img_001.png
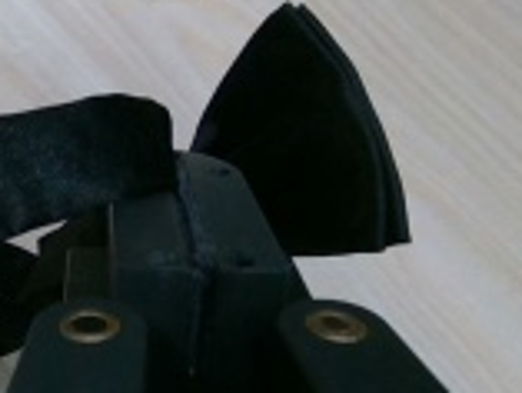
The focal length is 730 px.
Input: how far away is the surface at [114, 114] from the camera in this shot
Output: 9.5cm
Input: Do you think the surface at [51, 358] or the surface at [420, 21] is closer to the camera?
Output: The surface at [51, 358]
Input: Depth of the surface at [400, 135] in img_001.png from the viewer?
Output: 27.3cm
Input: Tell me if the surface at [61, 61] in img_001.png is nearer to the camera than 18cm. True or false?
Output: False
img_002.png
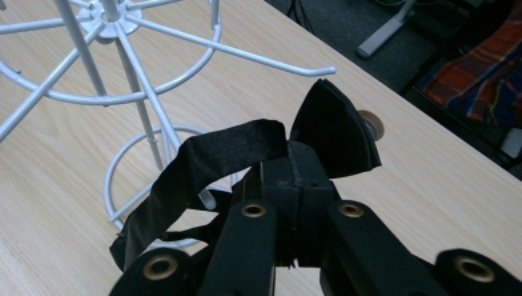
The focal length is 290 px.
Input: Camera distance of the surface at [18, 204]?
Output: 27.7cm
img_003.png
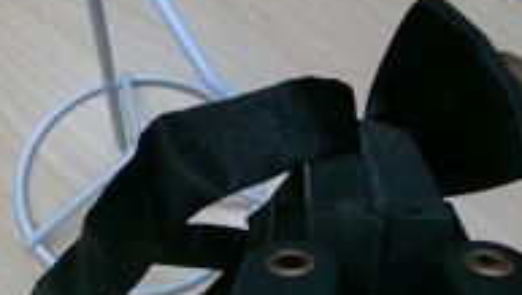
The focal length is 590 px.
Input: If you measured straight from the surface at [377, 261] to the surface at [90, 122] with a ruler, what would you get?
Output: 30.2cm
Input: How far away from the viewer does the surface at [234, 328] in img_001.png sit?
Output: 8.1cm
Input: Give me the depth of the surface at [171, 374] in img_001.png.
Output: 8.2cm
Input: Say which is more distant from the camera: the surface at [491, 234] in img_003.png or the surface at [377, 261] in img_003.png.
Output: The surface at [491, 234] in img_003.png
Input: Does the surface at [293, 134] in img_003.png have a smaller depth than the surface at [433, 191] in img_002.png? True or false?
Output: True
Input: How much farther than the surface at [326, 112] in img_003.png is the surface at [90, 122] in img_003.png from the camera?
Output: 25.9cm
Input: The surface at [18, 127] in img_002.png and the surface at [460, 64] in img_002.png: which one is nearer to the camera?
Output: The surface at [18, 127] in img_002.png
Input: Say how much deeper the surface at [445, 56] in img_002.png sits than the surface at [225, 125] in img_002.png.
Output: 58.5cm
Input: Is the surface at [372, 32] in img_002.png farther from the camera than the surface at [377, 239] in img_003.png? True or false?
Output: True
